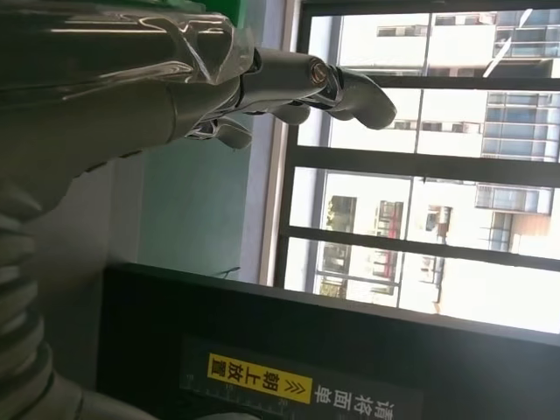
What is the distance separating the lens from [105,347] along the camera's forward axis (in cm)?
36.2

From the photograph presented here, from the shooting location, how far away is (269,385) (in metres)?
0.304

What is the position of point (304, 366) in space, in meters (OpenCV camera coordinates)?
(0.019, 0.123, 0.295)

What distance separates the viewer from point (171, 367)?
33.7 centimetres

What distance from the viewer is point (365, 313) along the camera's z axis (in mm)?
280

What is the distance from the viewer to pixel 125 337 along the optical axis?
1.163 ft

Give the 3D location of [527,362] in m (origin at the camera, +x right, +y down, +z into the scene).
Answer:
(0.164, 0.102, 0.240)

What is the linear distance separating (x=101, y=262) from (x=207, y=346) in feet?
0.431

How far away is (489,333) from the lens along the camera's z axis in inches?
9.78

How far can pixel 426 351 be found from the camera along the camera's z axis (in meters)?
0.263

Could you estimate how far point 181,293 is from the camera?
13.24 inches

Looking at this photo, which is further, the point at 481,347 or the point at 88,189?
the point at 88,189

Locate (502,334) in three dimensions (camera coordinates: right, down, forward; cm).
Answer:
(15.3, 8.5, 24.8)

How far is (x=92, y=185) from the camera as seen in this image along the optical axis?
350 millimetres

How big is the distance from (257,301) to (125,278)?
5.28 inches

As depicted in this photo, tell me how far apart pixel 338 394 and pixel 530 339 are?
0.141 metres

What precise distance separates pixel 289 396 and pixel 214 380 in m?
0.067

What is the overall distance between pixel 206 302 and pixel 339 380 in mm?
127

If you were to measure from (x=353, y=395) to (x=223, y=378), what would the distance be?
110mm
